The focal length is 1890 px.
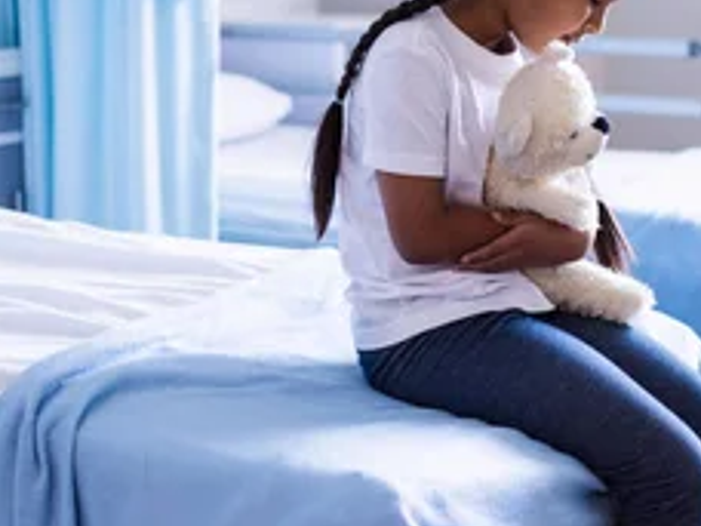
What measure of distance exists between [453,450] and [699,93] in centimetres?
367

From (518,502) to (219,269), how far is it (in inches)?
35.0

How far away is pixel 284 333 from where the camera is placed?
2.27m

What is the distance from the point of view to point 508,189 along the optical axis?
1.99 metres

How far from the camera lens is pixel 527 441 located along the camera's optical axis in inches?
75.5

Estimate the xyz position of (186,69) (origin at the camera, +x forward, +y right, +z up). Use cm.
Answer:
(371, -32, 38)

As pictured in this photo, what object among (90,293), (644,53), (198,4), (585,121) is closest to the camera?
(585,121)

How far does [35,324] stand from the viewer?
233 centimetres

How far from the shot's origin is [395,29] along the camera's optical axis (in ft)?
6.50

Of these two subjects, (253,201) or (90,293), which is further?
(253,201)

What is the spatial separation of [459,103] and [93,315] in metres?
0.64

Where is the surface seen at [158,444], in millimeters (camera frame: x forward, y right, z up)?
(1823, -186, -176)

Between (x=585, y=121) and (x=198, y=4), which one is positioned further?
(x=198, y=4)

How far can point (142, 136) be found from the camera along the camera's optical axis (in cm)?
369

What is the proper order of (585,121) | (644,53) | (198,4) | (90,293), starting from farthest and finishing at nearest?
(644,53) → (198,4) → (90,293) → (585,121)

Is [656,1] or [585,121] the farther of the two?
[656,1]

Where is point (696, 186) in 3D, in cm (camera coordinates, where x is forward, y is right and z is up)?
(386, 69, 15)

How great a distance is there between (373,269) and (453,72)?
227 mm

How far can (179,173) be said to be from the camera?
3.73m

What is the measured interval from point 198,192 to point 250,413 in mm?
1872

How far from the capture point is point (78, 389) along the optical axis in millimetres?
1899

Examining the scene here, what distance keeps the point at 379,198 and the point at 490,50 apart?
200 mm

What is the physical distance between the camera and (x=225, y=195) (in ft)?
13.0
